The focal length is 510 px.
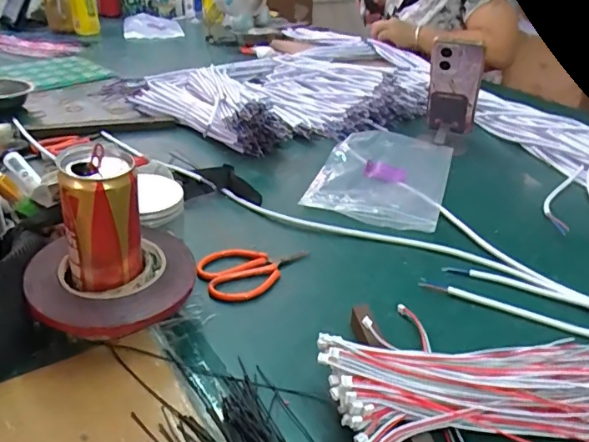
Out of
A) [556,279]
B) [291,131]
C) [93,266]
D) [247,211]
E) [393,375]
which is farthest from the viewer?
[291,131]

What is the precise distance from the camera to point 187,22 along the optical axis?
1.779 m

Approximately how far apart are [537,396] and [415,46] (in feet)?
3.713

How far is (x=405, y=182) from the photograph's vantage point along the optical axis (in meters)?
0.696

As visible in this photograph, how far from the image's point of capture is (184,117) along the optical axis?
869 millimetres

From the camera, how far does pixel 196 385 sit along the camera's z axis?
1.299ft

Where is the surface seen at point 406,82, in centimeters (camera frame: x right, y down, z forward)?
(21.9, -27.0, 100.0)

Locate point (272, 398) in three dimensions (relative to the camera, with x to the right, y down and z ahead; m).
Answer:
(-0.017, 0.134, 0.387)

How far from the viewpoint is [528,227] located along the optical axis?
60.9 centimetres

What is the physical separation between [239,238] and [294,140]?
0.309 m

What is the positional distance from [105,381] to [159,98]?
0.664 m

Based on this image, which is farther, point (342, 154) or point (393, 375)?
point (342, 154)

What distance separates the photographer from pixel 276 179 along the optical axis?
72.5cm

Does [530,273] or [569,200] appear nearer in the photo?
[530,273]

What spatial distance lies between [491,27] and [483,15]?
0.037 m

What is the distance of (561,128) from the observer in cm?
79.9

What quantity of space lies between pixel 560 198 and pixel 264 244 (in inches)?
16.14

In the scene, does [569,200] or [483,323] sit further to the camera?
[569,200]

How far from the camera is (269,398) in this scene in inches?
15.21

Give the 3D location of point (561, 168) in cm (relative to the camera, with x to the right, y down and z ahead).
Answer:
(41.0, -8.0, 78.5)

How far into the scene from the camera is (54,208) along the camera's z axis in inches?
20.05

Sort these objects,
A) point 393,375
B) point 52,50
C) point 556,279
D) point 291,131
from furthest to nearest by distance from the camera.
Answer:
point 52,50 > point 291,131 > point 556,279 > point 393,375

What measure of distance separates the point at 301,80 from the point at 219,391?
0.784 metres
